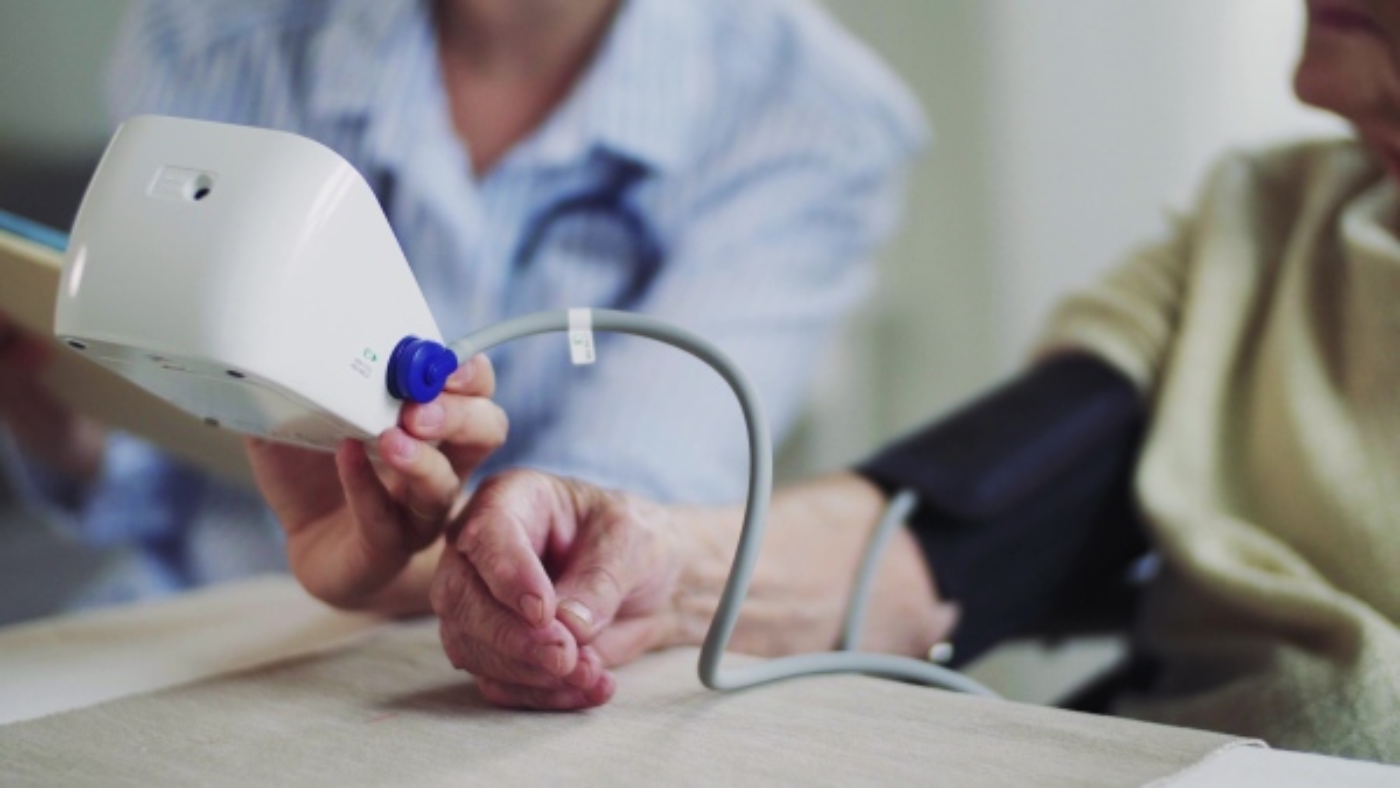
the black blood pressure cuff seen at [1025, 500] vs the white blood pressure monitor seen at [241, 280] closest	The white blood pressure monitor.
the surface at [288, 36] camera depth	97.3 cm.
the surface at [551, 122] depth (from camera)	106.0 cm.
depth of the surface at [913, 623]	90.9 cm.
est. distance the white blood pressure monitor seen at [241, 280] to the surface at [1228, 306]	50.3 cm.
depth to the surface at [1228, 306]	94.2 cm.
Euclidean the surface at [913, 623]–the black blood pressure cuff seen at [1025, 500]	7.9 cm.
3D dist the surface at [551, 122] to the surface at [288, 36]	15.3 cm.
